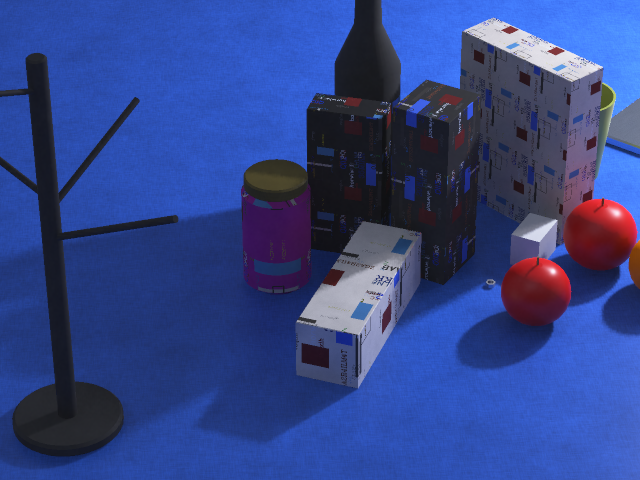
The scene depth at the jar at (276, 226) is 2.23 meters.
The camera is separated from the box at (437, 174) by 2.23 meters.
The distance from the camera to the block at (533, 238) comes out to 2.31 meters.
